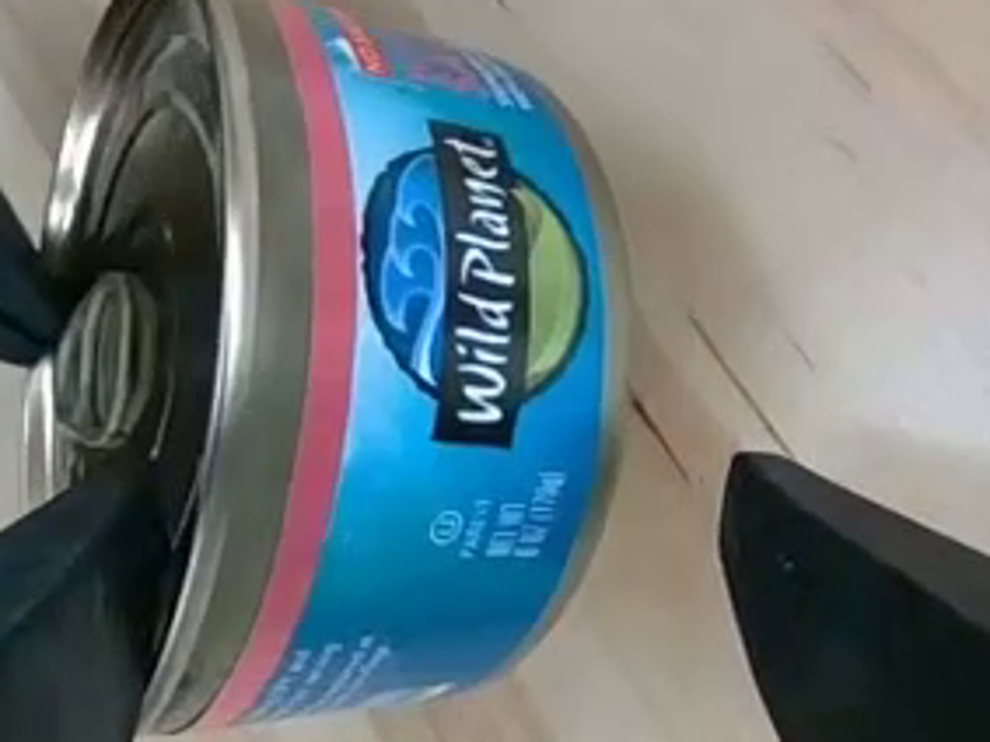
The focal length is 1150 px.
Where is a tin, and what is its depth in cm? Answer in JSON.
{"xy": [334, 239], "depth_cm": 10.3}
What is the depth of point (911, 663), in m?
0.078
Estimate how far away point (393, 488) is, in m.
0.105
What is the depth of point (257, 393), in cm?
9.8
